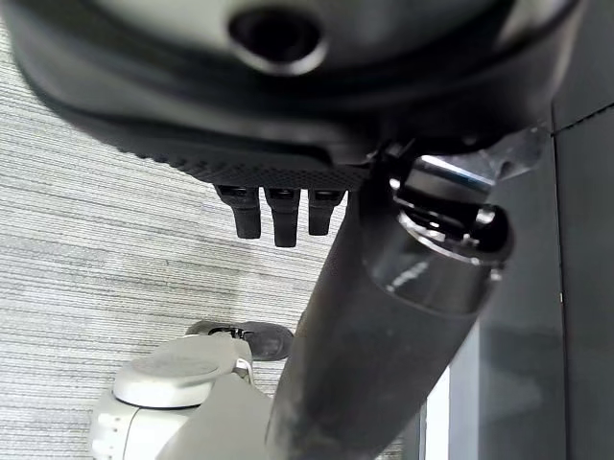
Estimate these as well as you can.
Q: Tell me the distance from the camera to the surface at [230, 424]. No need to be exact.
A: Roughly 0.19 metres.
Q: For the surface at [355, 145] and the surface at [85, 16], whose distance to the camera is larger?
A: I'd go with the surface at [355, 145].
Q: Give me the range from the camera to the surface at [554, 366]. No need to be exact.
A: Roughly 0.64 metres.
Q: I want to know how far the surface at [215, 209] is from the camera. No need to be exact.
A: 0.62 metres.
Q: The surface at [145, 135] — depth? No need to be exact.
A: About 0.06 metres.
